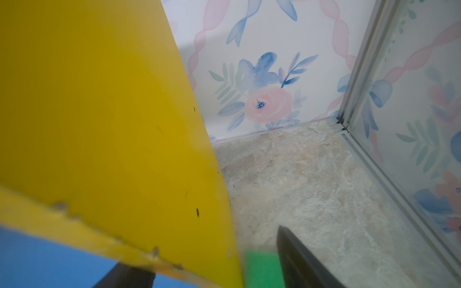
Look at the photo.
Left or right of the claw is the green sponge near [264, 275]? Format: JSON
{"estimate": "right"}
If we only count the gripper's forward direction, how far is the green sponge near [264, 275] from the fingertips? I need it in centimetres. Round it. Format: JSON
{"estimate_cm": 9}
